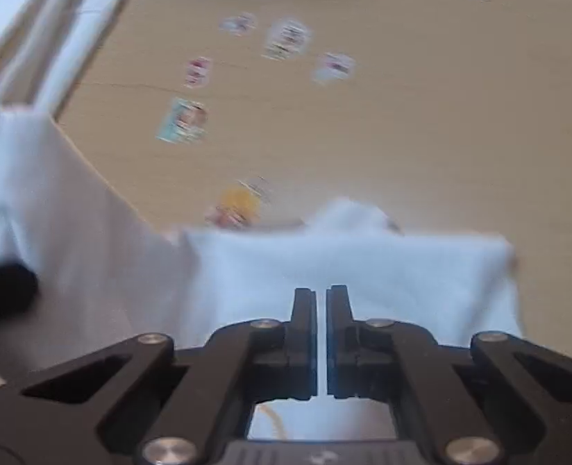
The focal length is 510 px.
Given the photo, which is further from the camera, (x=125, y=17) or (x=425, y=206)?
(x=125, y=17)

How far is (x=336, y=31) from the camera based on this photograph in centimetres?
27.4

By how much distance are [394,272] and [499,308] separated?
4.5cm

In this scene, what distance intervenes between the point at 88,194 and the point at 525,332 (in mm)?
173

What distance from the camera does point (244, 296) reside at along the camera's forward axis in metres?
0.197

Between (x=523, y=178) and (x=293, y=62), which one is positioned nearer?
(x=523, y=178)

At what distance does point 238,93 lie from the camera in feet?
0.921

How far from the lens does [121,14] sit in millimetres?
350

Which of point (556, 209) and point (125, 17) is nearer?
point (556, 209)

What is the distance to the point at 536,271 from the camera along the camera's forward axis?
0.194 metres

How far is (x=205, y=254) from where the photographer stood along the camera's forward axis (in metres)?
0.205

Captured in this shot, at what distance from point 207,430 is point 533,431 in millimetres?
44

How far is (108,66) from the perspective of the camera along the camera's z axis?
0.330 meters

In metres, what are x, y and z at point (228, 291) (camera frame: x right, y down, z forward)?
(-0.022, 0.023, 0.198)

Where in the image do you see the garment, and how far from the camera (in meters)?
[362,275], 0.201 meters

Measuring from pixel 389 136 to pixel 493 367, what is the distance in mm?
177

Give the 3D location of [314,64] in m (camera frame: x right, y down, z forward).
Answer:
(0.015, -0.091, 0.270)

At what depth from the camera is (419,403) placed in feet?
0.226
